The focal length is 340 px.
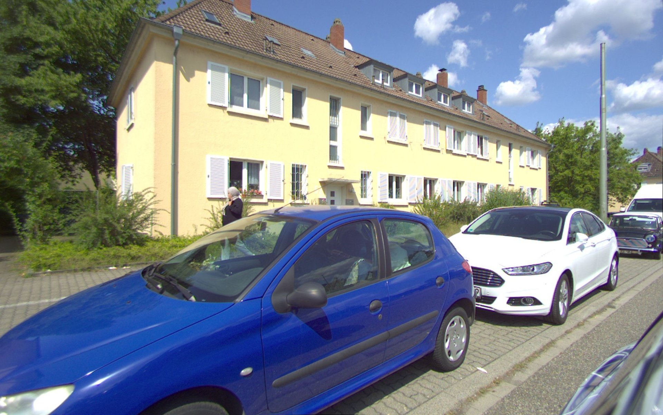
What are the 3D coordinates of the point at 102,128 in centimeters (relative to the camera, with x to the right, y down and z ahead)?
(-1230, -393, 1880)

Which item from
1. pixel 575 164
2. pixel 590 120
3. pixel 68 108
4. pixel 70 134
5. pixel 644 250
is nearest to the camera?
pixel 644 250

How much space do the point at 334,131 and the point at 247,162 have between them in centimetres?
434

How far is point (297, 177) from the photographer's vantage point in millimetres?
13641

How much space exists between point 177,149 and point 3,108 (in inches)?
466

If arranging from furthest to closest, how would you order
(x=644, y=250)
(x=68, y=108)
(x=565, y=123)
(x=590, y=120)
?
(x=565, y=123)
(x=590, y=120)
(x=68, y=108)
(x=644, y=250)

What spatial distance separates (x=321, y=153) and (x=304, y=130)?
112cm

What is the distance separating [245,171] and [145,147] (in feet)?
10.5

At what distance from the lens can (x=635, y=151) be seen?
33980mm

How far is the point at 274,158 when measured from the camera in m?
12.5

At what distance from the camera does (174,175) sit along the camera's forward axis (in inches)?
406

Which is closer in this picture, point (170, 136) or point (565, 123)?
point (170, 136)

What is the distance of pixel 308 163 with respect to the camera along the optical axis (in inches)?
524

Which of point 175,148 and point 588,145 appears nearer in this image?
point 175,148

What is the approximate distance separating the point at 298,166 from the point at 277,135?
56.4 inches

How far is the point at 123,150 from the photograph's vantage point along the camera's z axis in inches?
590

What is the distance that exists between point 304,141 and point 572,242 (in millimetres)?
9938

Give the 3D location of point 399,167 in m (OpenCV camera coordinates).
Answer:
(3.49, -1.68, 16.60)

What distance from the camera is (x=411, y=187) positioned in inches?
670

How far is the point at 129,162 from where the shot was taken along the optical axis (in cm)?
1368

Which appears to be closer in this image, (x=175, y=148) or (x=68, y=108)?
(x=175, y=148)

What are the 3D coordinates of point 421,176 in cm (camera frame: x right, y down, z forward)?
(484, -134, 1759)

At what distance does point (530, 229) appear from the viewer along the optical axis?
281 inches
